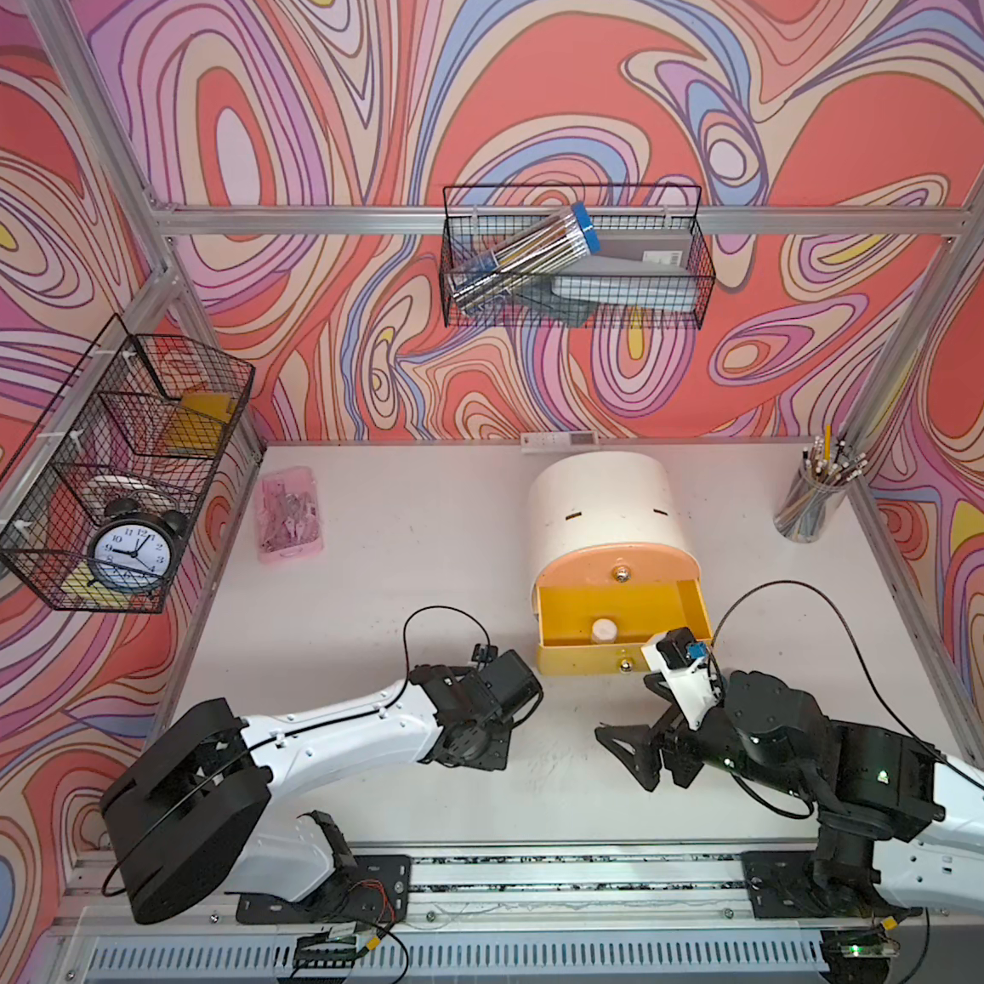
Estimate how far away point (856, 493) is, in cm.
118.2
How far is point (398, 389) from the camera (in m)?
1.171
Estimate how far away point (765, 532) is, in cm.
109.8
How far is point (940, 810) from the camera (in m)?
0.486
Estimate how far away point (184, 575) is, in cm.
102.3
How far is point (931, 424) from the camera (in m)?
1.027
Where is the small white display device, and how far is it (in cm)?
(529, 443), 121.4 cm
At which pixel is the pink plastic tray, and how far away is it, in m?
(290, 529), 1.073 m
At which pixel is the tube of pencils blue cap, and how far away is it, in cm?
(501, 270), 81.5 cm
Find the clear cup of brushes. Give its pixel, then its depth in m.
(813, 498), 1.004 m
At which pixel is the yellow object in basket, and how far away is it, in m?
(197, 425), 0.796 m
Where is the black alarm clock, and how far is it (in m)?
(132, 552), 0.691 m
